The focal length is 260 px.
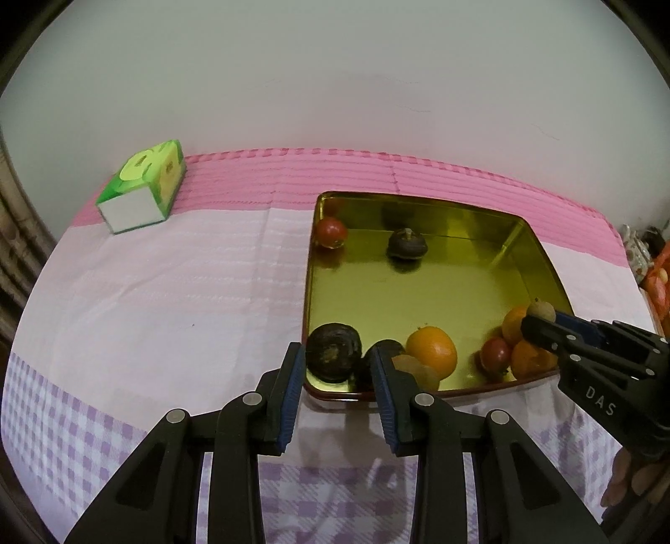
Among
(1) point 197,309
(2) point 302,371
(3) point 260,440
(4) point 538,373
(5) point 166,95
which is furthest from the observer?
(5) point 166,95

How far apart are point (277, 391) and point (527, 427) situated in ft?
0.701

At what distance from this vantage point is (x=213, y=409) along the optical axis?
0.507 feet

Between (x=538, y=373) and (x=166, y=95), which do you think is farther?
(x=166, y=95)

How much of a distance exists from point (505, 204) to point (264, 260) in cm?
35.8

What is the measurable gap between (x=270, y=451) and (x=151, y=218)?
316 millimetres

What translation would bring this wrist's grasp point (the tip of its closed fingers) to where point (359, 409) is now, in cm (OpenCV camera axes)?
(1.7, 5.4, 3.4)

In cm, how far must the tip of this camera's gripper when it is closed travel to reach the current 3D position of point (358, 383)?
4.9

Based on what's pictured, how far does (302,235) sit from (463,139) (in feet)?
1.032

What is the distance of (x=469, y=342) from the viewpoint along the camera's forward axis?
0.195 m

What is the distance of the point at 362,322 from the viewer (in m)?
0.203

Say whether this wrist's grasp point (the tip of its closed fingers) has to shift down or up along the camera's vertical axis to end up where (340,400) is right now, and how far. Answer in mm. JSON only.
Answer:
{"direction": "down", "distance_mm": 26}

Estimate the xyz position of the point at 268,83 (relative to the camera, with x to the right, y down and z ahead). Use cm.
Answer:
(-9.7, -29.0, 28.1)

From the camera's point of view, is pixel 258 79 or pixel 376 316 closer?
pixel 376 316

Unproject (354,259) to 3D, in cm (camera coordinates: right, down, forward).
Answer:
(1.8, -2.2, 24.1)

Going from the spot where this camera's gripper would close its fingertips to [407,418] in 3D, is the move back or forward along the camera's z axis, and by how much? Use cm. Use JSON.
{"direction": "back", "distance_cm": 6.0}

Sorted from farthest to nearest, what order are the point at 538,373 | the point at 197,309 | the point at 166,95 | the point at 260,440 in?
the point at 166,95 → the point at 197,309 → the point at 538,373 → the point at 260,440

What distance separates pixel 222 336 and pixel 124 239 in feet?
0.714

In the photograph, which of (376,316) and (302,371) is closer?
(302,371)

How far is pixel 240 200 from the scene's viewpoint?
288mm

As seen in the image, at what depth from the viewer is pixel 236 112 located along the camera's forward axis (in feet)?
1.031

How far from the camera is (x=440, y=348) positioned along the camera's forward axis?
0.159 meters

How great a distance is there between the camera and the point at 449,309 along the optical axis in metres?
0.214

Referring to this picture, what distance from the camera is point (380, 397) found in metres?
0.091

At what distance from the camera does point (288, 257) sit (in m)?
0.239

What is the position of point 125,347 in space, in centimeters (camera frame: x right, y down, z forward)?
(-19.1, 5.9, 17.0)

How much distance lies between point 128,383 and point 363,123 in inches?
17.00
